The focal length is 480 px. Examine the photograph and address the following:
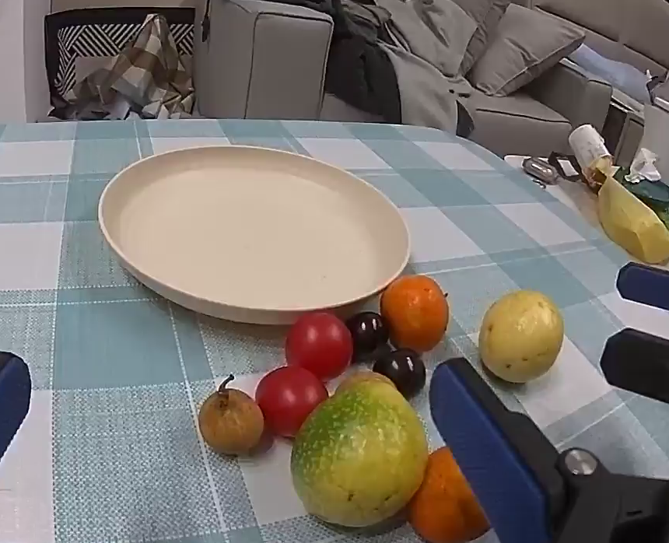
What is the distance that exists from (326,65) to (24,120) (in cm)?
77.2

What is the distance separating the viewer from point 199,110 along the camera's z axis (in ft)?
4.617

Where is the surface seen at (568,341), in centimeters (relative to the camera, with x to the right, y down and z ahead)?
(16.0, 4.9, 29.4)

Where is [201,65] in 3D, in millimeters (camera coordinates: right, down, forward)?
(-402, -646, 1359)

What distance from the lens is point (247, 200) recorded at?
34.4 centimetres

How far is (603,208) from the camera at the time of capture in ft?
2.263

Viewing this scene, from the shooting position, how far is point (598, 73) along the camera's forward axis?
160.1cm

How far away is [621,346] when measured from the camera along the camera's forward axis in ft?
0.454

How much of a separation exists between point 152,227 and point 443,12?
132.2 centimetres

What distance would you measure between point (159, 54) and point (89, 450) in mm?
1512

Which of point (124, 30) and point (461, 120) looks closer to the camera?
point (461, 120)

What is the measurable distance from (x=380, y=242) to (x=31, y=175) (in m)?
0.275

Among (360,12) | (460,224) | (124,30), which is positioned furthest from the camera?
(124,30)

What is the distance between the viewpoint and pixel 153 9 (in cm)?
136.0

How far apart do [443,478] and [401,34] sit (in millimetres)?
1302

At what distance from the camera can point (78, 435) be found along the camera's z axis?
167 millimetres

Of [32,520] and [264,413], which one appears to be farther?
[264,413]

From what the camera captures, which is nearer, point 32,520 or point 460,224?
point 32,520

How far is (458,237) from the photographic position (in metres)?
0.377

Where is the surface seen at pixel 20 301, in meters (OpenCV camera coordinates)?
(-0.164, 0.020, 0.214)

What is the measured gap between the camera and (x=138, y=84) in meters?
1.325

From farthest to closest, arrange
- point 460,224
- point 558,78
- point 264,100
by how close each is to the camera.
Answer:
point 558,78 → point 264,100 → point 460,224

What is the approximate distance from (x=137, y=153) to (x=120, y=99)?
3.836ft
